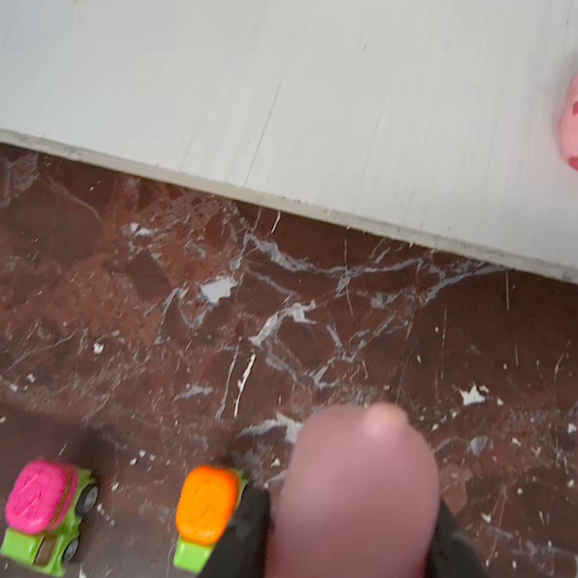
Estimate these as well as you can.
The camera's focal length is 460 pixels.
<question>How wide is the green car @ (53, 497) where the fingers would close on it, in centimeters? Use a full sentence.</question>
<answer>The real width of the green car @ (53, 497) is roughly 3.7 cm.</answer>
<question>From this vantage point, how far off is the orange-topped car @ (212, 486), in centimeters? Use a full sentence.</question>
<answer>The orange-topped car @ (212, 486) has a depth from the camera of 21.6 cm.</answer>
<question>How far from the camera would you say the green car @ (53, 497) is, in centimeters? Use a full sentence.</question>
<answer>The camera is separated from the green car @ (53, 497) by 22.5 cm.</answer>
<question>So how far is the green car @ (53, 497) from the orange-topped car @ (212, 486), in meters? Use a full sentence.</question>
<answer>The distance of the green car @ (53, 497) from the orange-topped car @ (212, 486) is about 0.081 m.</answer>
